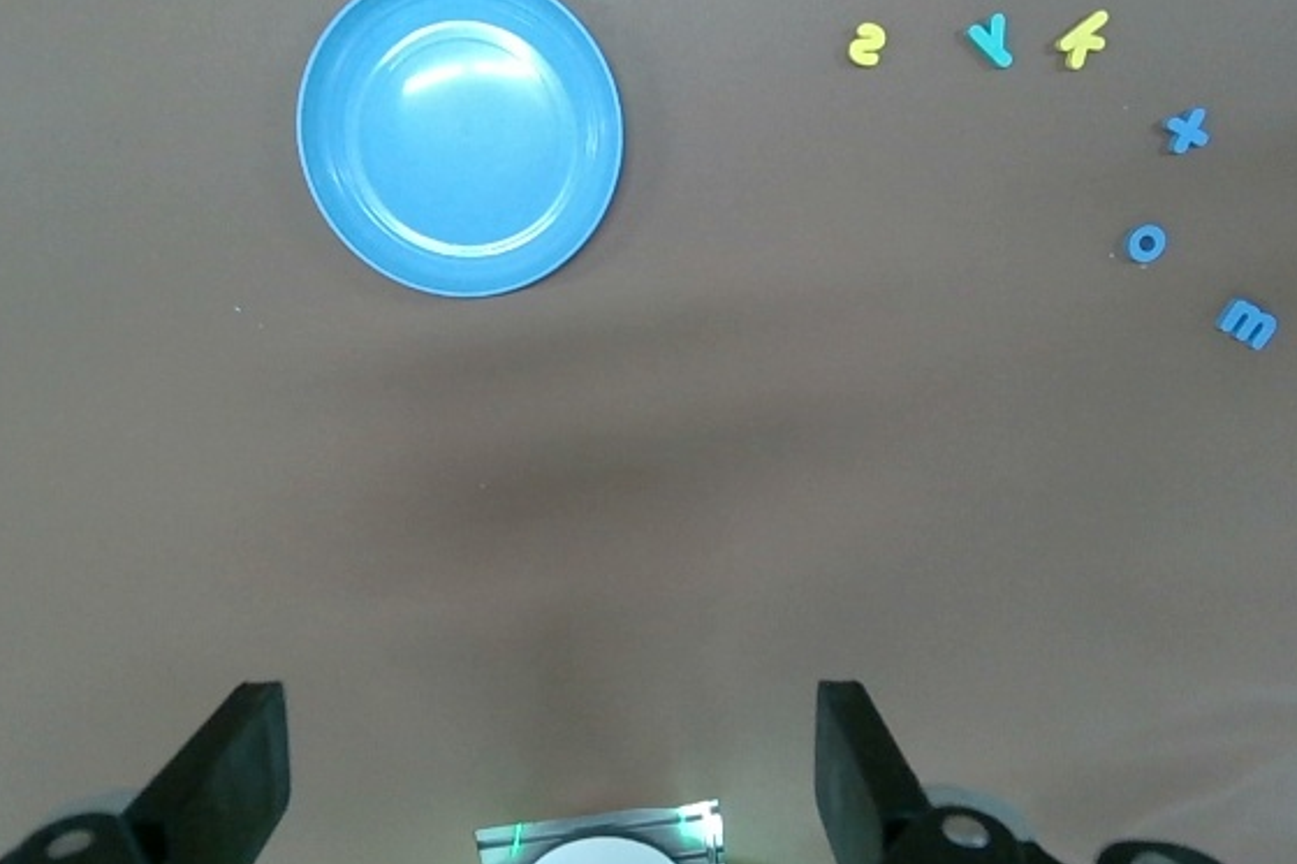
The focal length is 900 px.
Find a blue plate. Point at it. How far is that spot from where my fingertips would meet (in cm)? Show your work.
Where the fingertips would meet: at (555, 701), depth ≈ 16.4 cm
Blue plate: at (457, 114), depth ≈ 55.9 cm
Ahead = object depth - fingertip depth = 55.9 - 16.4 = 39.5 cm
Right of the fingertips ≈ -8.6 cm
Down from the fingertips ≈ -21.6 cm
Total distance = √(ahead² + right² + down²) = √(39.5² + (-8.6)² + (-21.6)²) = 45.8 cm
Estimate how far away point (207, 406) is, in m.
0.61
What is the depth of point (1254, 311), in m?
0.61
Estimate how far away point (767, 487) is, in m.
0.64
